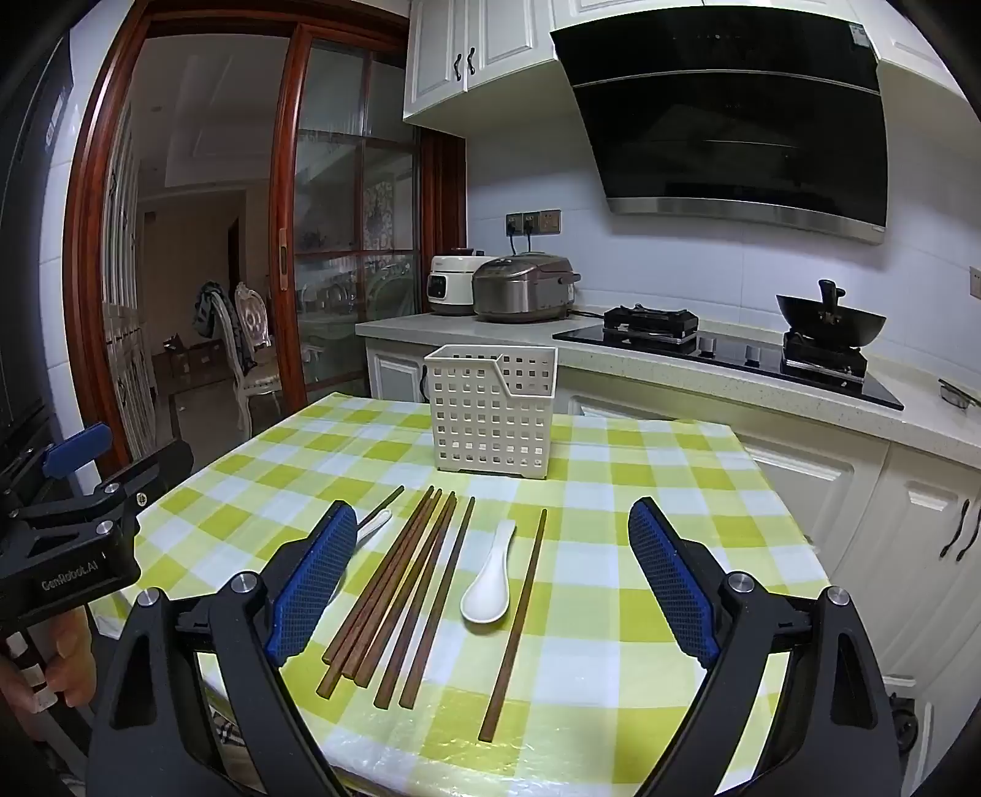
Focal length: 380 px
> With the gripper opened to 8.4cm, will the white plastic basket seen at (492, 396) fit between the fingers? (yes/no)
no
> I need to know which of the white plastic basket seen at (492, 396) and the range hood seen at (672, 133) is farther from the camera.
the range hood
